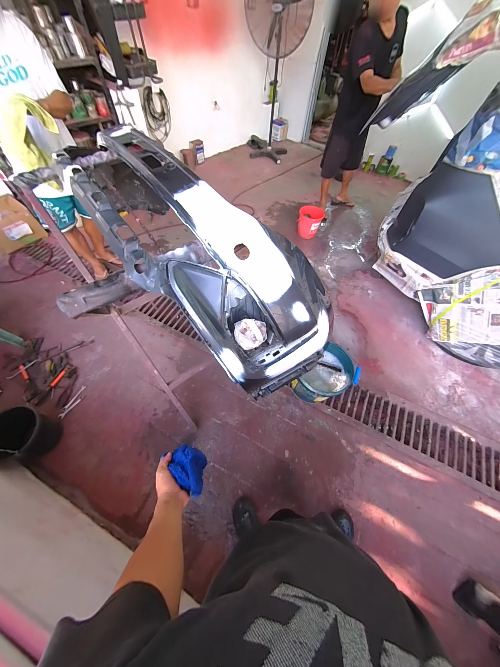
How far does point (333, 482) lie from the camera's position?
48.77 inches

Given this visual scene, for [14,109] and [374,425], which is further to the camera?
[374,425]

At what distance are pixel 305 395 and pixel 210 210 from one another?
1.077m

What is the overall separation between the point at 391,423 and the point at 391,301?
1.067 m

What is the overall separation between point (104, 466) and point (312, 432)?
3.953 feet

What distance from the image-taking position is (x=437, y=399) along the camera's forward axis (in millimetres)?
1481

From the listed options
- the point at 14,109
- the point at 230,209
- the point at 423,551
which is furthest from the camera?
the point at 423,551

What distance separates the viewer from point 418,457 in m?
1.323

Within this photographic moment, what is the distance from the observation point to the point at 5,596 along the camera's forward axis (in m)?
0.591

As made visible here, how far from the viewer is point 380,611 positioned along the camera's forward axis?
0.283 metres

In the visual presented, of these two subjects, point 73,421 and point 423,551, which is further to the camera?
point 73,421

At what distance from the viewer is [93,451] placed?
1296 millimetres

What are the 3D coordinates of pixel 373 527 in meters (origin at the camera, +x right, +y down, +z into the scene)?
(0.638, 1.000, 1.162)

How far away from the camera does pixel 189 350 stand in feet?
5.460

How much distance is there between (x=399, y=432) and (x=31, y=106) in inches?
99.11

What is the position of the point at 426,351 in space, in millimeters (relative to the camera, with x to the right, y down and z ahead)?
(1317, 133, 1684)

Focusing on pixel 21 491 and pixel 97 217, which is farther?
pixel 21 491

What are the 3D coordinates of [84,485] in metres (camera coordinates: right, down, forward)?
(-0.908, 0.834, 1.239)

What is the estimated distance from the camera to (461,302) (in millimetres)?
1419

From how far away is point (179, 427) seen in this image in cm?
137.3

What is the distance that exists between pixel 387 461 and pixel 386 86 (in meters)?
2.570

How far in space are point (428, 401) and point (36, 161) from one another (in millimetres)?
2532

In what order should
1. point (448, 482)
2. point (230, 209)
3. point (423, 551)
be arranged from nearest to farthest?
point (230, 209) → point (423, 551) → point (448, 482)
